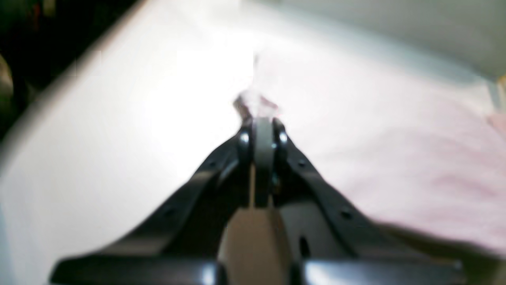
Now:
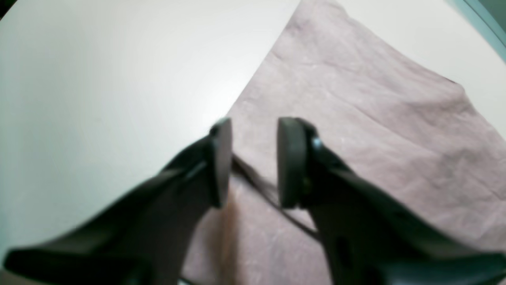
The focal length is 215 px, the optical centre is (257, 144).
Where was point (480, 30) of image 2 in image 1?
[365, 56]
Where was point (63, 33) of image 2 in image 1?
[63, 131]
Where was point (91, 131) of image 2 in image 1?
[88, 189]
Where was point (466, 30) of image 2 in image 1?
[352, 59]
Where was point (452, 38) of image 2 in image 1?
[341, 68]
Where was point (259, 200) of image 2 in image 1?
hidden
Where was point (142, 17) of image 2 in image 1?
[113, 110]
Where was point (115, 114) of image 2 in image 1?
[102, 175]
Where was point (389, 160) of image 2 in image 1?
hidden
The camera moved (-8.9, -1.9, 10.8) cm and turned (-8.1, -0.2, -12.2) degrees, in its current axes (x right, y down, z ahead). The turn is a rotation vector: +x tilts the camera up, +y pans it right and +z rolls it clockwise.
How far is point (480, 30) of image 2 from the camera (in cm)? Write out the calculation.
Match in image 1: (365, 56)
Lens distortion: too large to triangulate
Depth ≈ 36.9 cm
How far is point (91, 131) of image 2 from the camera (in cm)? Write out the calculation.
Match in image 1: (88, 189)
Lens distortion: small
Without the rotation = (88, 189) rotated by (8.1, 0.2, 12.2) degrees = (88, 122)
Parallax in y = 122 - 131 = -9 px, too small to triangulate
Depth ≈ 17.8 cm
